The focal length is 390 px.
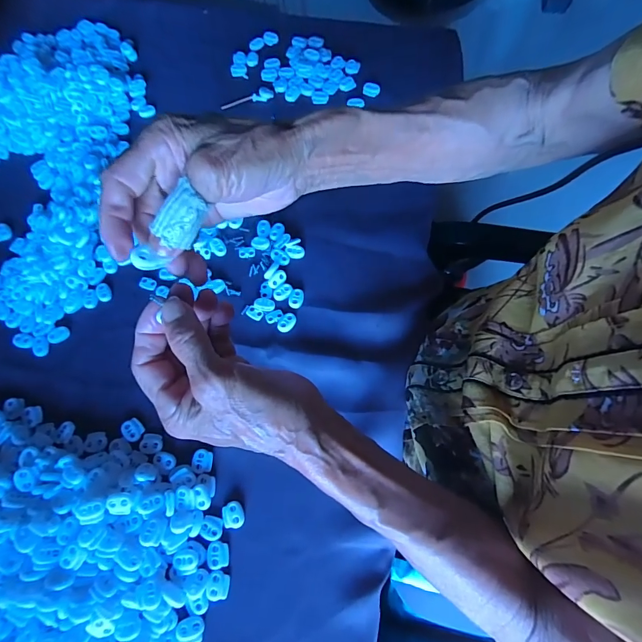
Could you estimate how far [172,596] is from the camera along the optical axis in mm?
300

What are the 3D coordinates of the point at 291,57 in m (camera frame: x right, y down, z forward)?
(-0.042, -0.361, 0.557)

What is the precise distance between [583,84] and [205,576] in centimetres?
45.4

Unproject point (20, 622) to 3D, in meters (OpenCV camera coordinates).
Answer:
(-0.240, 0.241, 0.286)

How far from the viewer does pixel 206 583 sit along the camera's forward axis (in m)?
0.310

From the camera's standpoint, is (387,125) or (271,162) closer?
(271,162)

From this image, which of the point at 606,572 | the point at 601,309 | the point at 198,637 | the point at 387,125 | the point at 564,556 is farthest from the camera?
the point at 198,637

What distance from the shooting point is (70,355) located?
0.393 m

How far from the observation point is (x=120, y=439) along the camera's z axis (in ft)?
1.185

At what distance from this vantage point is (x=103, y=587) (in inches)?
11.64

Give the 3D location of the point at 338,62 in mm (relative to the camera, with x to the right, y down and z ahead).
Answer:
(23, -349, 551)

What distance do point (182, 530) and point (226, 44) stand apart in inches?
24.82

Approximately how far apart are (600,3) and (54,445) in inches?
90.81

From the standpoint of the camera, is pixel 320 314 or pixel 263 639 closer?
pixel 263 639

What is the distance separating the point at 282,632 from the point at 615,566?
252 mm

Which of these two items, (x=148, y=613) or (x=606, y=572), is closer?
(x=606, y=572)

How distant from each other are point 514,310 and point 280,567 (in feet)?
0.973

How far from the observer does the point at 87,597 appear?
0.291m

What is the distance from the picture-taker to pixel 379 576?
319mm

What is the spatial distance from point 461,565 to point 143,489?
26.4 centimetres

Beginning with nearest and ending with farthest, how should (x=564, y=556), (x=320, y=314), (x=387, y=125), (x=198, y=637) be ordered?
(x=564, y=556) → (x=387, y=125) → (x=198, y=637) → (x=320, y=314)

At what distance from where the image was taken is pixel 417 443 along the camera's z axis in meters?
0.338

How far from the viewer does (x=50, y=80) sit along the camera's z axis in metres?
0.510
